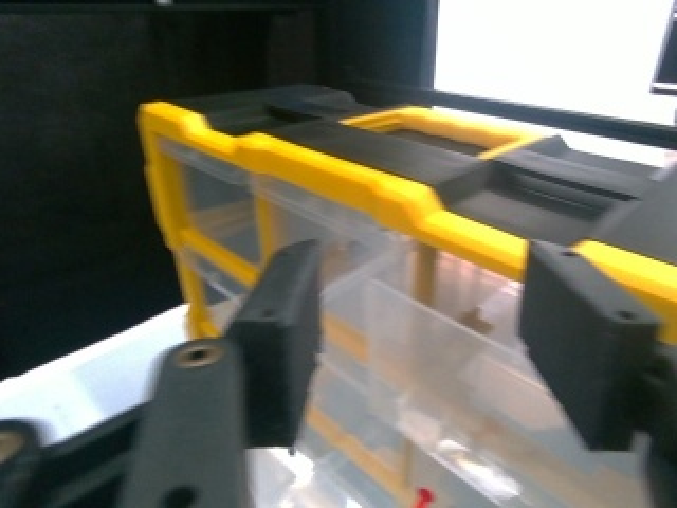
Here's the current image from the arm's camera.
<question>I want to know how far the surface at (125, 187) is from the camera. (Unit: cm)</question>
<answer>roughly 119.9 centimeters</answer>
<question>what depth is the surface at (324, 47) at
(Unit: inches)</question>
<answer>roughly 55.0 inches</answer>
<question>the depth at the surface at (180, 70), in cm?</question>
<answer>roughly 118.1 centimeters</answer>
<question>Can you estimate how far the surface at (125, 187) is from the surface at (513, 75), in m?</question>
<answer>roughly 1.203 meters</answer>
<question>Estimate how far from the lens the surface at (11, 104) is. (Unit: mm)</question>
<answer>roughly 1001 millimeters</answer>
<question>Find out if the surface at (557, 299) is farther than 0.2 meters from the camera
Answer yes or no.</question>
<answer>no</answer>
